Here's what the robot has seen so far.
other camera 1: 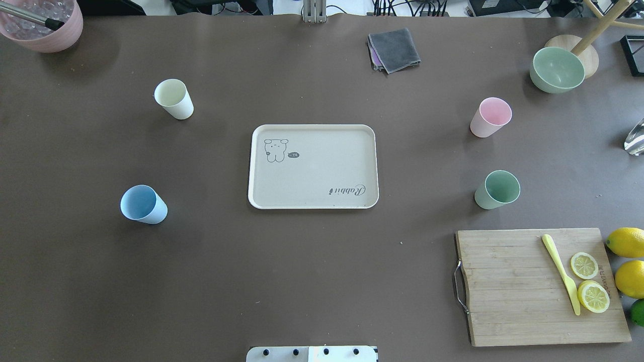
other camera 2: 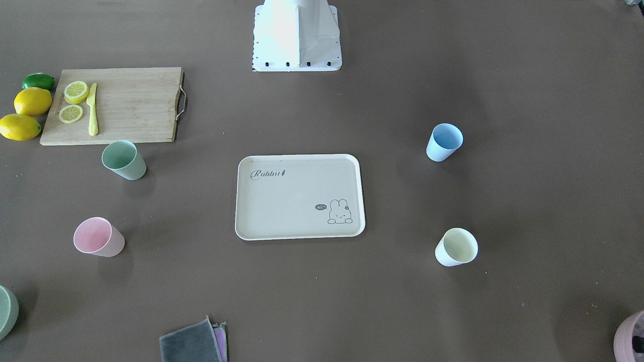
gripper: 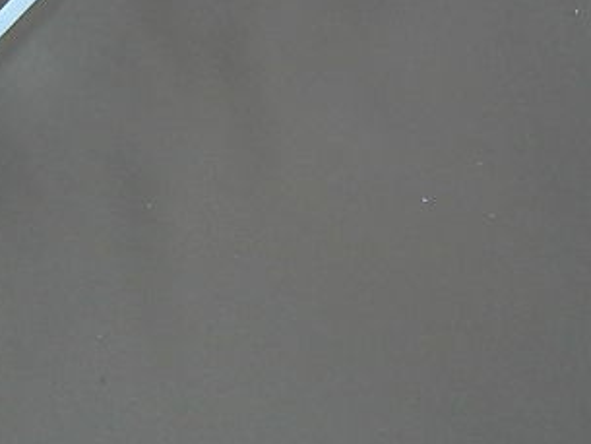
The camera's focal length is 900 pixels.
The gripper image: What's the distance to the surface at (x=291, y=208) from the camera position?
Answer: Around 40.7 centimetres.
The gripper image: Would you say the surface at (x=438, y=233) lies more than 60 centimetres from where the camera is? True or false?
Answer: False.
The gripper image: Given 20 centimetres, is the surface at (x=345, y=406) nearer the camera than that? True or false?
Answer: False.
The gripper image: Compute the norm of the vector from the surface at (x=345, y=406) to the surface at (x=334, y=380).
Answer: Around 1.2 centimetres.
